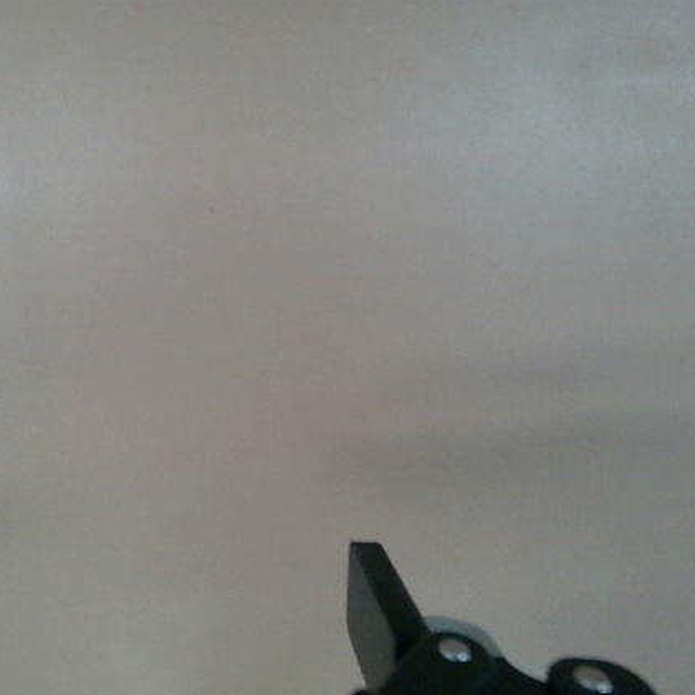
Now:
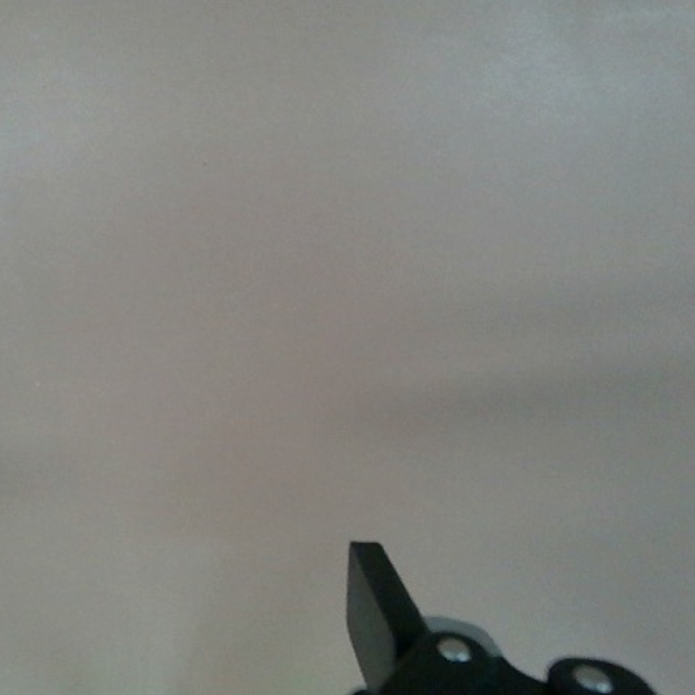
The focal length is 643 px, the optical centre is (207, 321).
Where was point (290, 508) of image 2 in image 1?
[290, 566]
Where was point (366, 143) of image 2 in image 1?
[374, 195]
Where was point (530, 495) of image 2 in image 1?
[537, 557]
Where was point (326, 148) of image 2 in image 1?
[335, 198]
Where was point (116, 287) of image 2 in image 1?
[119, 331]
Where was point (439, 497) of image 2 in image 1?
[444, 557]
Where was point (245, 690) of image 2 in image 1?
out of view
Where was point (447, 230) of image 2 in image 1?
[454, 284]
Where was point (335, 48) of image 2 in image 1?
[345, 102]
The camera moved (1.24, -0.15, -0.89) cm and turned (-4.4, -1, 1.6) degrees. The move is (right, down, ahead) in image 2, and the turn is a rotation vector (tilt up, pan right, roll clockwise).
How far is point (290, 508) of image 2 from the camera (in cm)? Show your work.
Match in image 1: (290, 566)
Lens distortion: small
Without the rotation = (290, 566) rotated by (4.4, 1, -1.6) degrees = (305, 509)
Shift in x = 305 - 290 = 15 px
Pixels from centre = 305 - 207 = 98 px
Depth = (focal length * move right - pixels from centre * move ahead) / shift = (643 * 1.24 - 98 * (-0.89)) / 15 = (797.32 - (-87.22)) / 15 = 884.54 / 15 = 59.0 cm
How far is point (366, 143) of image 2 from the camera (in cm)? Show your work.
Match in image 1: (374, 195)
Lens distortion: small
Without the rotation = (374, 195) rotated by (4.4, 1, -1.6) degrees = (385, 137)
Shift in x = 385 - 366 = 19 px
Pixels from centre = 385 - 207 = 178 px
Depth = (focal length * move right - pixels from centre * move ahead) / shift = (643 * 1.24 - 178 * (-0.89)) / 19 = (797.32 - (-158.42)) / 19 = 955.74 / 19 = 50.3 cm
